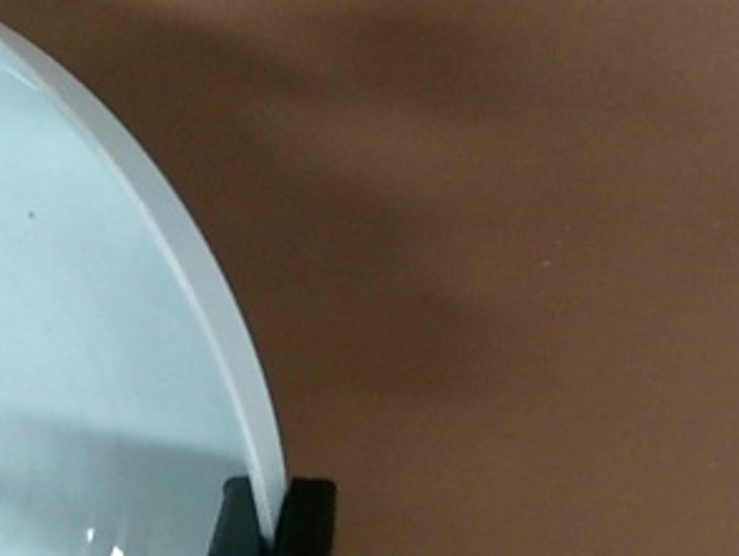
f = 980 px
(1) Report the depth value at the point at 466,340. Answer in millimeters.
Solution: I'd estimate 262 mm.
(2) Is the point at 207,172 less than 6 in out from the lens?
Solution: No
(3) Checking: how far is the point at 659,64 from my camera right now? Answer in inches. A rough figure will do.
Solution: Estimated at 9 in.
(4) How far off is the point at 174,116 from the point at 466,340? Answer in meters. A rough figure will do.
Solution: It comes to 0.10 m.
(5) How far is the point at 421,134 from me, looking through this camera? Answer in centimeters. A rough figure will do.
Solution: Around 24 cm.
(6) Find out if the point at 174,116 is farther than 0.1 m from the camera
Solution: Yes
